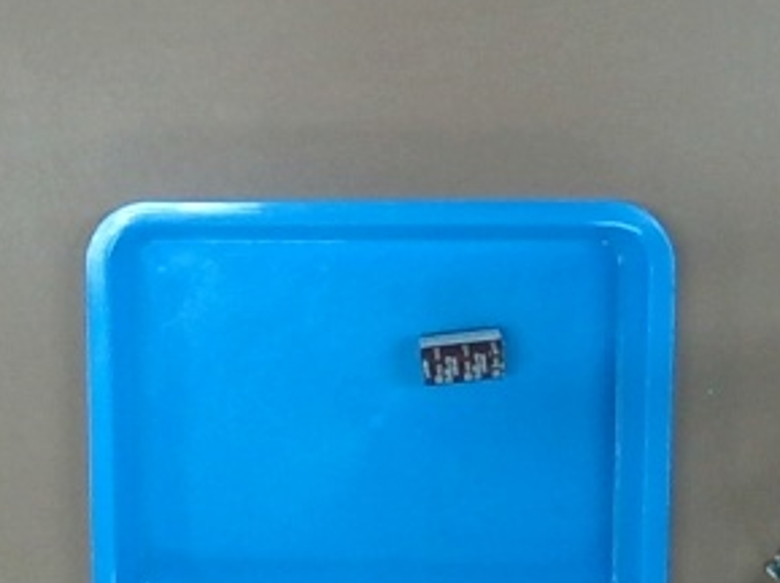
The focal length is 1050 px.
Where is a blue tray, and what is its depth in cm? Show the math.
Position in the image: (295, 495)
Opposite edges: (90, 429), (667, 429)
Span in pixels = 667 - 90 = 577 px
Actual span ~ 33.3 cm
Distance = focal length * actual span / span in pixels = 1050 * 33.3 / 577 = 60.6 cm
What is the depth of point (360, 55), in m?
0.614
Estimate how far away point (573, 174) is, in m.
0.616
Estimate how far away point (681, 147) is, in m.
0.614
